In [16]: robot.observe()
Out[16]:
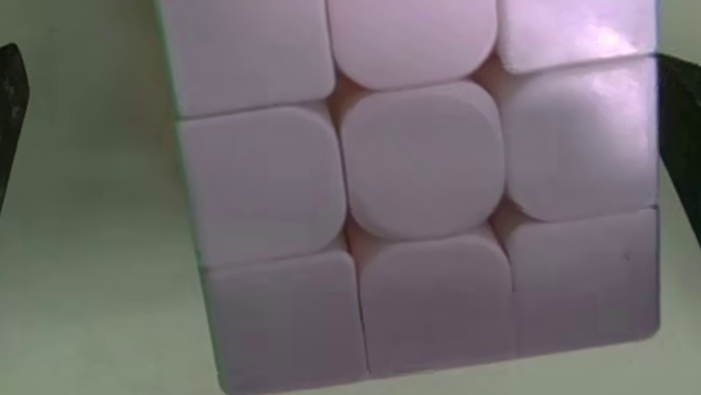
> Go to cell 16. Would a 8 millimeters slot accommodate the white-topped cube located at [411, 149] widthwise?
Nope
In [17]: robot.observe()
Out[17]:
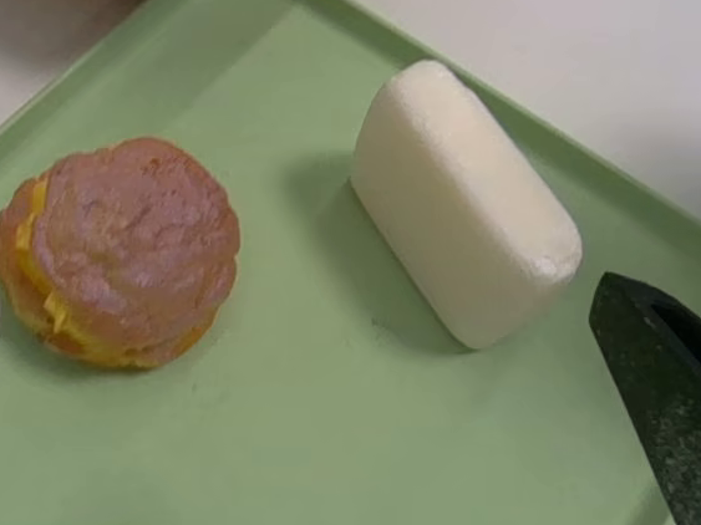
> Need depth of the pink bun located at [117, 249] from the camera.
229 millimeters
